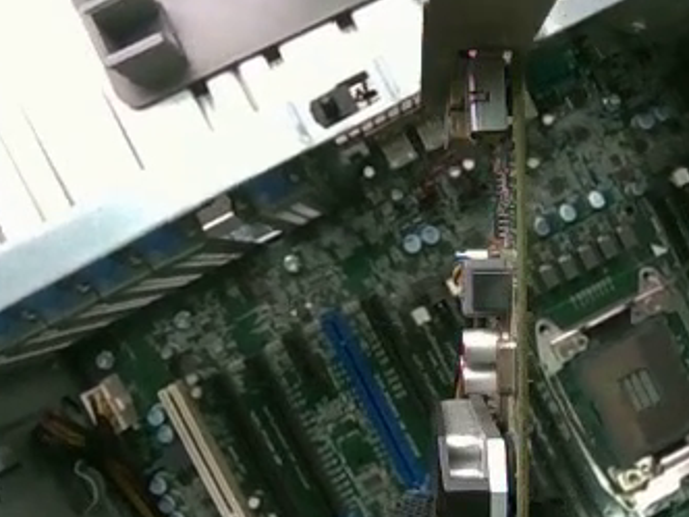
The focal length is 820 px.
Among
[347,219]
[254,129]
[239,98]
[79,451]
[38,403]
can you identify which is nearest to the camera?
[254,129]

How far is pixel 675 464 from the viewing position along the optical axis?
1.211ft

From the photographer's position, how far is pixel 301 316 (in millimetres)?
391

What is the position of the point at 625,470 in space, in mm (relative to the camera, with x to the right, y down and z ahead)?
(134, 101, 376)

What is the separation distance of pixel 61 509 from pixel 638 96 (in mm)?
311

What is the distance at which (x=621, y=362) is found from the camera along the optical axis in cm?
37.7

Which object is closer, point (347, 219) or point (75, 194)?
point (347, 219)

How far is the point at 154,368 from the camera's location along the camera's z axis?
39.6 centimetres

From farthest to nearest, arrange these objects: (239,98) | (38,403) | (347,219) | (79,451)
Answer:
(239,98)
(347,219)
(38,403)
(79,451)

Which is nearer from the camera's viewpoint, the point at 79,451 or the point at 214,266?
the point at 79,451

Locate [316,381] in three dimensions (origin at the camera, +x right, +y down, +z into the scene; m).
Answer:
(-0.013, 0.058, 0.388)

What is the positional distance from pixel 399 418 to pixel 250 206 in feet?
0.492

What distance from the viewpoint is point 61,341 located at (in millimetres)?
357

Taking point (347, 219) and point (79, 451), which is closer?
point (79, 451)

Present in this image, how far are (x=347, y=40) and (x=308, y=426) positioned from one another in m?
0.191

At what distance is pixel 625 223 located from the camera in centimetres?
37.8

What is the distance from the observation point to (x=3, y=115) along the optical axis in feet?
1.391

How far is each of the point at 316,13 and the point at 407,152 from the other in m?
0.092

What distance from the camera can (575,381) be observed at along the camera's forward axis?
379mm

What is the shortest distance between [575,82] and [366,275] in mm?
135

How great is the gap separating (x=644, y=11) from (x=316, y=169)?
13.5 centimetres

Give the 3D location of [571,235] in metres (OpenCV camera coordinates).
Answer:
(0.108, -0.011, 0.379)

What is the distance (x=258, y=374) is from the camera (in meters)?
0.389
